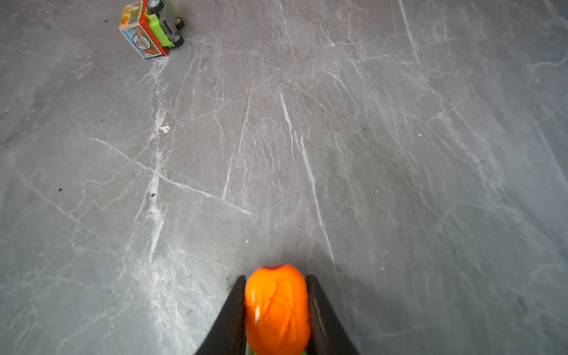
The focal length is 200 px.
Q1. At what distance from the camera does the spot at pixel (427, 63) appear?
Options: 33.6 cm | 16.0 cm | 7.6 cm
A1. 16.0 cm

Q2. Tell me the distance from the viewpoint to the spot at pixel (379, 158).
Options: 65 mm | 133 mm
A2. 133 mm

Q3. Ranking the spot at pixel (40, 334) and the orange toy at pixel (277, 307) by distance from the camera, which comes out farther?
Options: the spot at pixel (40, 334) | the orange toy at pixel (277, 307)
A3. the spot at pixel (40, 334)

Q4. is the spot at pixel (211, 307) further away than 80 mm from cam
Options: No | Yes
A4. Yes

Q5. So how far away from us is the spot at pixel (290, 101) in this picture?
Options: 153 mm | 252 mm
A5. 153 mm

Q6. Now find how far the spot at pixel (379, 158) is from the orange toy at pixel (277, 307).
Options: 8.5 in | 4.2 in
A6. 4.2 in

